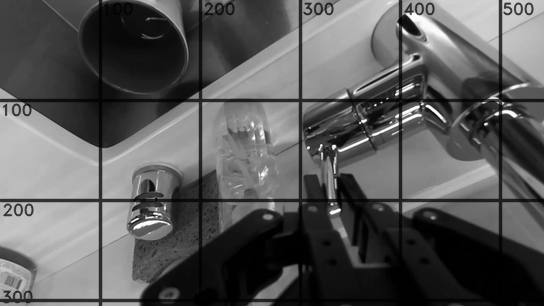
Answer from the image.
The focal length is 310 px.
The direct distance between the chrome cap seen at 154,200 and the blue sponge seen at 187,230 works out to 38 millimetres.
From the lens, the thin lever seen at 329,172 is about 172 millimetres away.
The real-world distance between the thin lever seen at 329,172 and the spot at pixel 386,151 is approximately 94 millimetres.
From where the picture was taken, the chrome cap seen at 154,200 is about 265 millimetres away.
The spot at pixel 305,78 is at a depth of 246 millimetres.
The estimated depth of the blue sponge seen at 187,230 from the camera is 271 millimetres.
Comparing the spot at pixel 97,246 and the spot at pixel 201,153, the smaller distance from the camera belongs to the spot at pixel 201,153.
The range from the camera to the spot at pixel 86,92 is 315 millimetres.
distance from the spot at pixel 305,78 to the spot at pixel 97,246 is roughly 307 millimetres
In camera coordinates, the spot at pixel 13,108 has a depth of 235 millimetres.
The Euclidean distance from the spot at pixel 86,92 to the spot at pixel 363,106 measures 276 millimetres.
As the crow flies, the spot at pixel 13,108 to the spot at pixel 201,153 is 143 millimetres.
